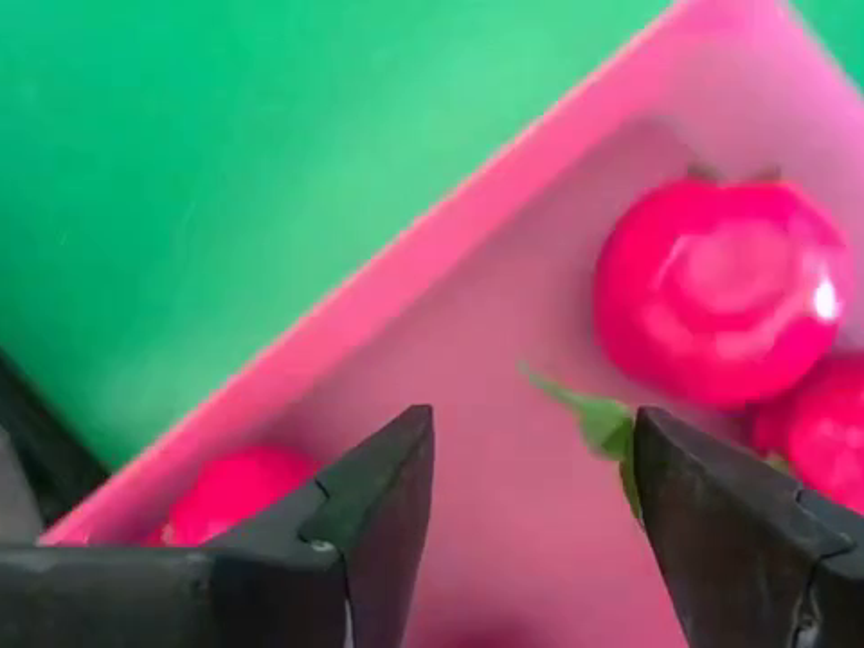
The round red toy fruit at <722, 261> sits on which side of the fingers, left or right?
Answer:
Right
How much does the wrist need to advance for the fingertips to be even with the round red toy fruit at <722, 261> in inches?
Answer:
Approx. 2.2 inches
How much do I need to move up or down, in my own frame, to center the gripper on the round red toy fruit at <722, 261> in inches?
Answer:
Up 0.8 inches
